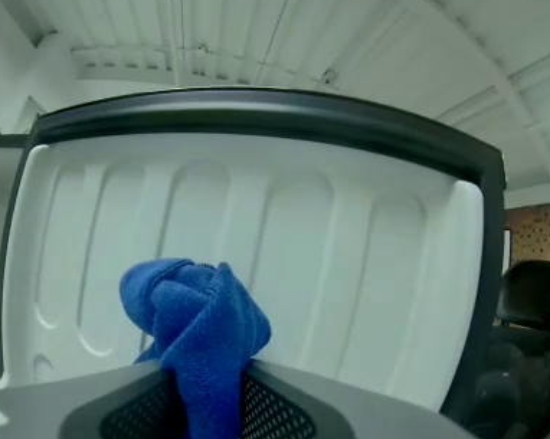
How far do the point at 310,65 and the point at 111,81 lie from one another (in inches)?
80.52

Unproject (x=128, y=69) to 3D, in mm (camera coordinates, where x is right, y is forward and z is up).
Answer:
(-1456, 1830, 1725)

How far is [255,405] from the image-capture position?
72 millimetres

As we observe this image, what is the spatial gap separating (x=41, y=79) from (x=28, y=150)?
7.964ft

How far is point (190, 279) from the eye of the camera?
0.087m

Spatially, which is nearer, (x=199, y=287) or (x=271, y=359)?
(x=199, y=287)

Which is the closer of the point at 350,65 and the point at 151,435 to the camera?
the point at 151,435

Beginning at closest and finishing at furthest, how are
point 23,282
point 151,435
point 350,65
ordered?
point 151,435 < point 23,282 < point 350,65

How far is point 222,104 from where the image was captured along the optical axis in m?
0.125

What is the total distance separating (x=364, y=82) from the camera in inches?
77.73

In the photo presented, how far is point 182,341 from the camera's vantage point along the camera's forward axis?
0.231 ft

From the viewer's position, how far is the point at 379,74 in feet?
6.018

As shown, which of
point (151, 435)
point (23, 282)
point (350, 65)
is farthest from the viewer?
point (350, 65)

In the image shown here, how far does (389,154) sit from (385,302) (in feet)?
0.286

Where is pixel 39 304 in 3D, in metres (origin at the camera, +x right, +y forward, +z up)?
(-0.195, 0.106, -0.068)

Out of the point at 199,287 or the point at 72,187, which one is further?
the point at 72,187

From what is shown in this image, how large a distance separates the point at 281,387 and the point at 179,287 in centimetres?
5.7

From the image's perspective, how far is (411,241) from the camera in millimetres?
127

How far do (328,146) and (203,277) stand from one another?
0.105m

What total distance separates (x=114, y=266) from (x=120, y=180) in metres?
0.062

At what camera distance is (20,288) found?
0.321 feet

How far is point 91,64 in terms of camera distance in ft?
5.446

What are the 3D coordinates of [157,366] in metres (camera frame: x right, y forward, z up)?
(-0.046, 0.068, -0.061)
